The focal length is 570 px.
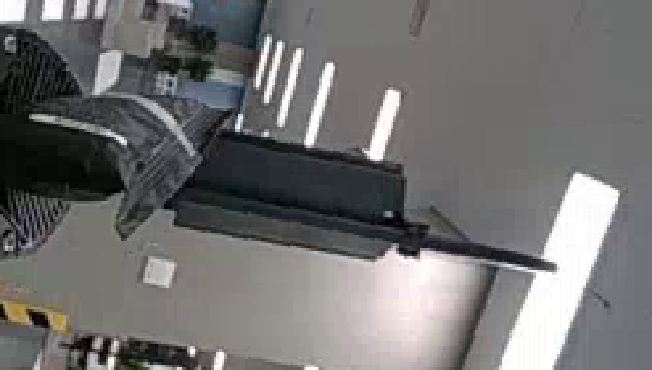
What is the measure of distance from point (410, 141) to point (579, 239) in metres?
1.808

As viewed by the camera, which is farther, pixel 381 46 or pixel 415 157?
pixel 381 46

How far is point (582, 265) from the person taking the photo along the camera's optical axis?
2291 millimetres

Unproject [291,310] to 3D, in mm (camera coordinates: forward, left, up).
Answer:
(2636, 163, -565)

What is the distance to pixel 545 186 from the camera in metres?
2.580

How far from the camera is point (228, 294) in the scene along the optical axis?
100.42 inches

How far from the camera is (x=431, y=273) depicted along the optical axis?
2.734 metres

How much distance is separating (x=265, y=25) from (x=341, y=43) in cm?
549.1

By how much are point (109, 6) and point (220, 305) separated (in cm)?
472.9

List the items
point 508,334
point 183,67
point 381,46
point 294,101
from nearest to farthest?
point 508,334 < point 381,46 < point 294,101 < point 183,67

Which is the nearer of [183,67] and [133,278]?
[133,278]

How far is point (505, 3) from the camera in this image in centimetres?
315.4

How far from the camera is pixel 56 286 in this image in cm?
237.8

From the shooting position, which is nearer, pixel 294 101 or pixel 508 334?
pixel 508 334

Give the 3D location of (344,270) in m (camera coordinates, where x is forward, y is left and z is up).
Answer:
(2.632, -0.074, -0.382)

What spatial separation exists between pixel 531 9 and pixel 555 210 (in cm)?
106.5

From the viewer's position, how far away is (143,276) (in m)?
2.446

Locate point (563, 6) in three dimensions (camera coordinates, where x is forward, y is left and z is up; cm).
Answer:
(267.9, -107.4, 81.8)

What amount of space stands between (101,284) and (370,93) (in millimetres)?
3171

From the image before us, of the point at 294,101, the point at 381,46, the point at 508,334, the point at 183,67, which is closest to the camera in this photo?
the point at 508,334

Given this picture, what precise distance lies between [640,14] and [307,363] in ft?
6.596

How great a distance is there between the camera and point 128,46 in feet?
20.696

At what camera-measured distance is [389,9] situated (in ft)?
16.150
